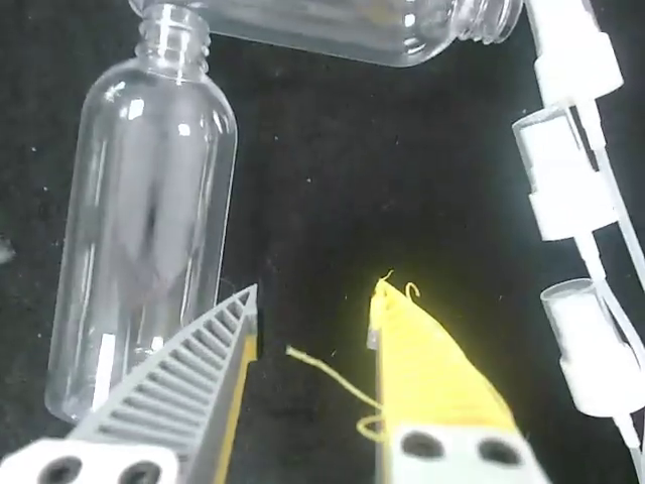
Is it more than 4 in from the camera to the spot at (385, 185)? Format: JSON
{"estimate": true}
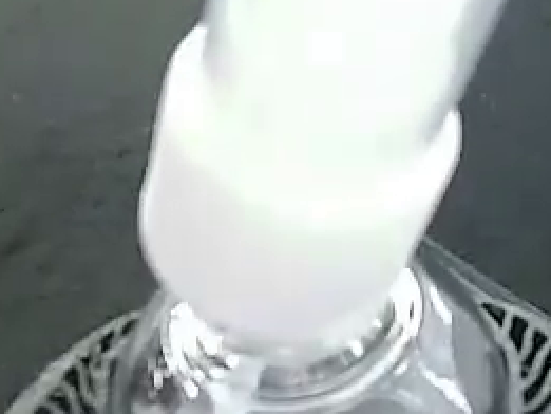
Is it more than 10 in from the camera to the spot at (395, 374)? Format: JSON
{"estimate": false}
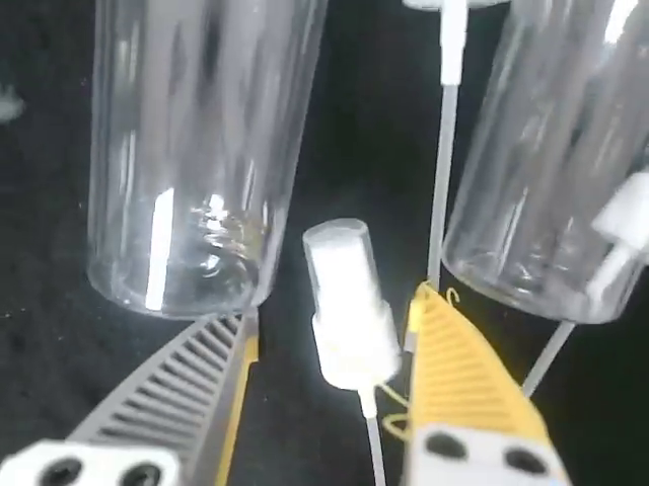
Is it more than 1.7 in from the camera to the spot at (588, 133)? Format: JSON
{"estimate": true}
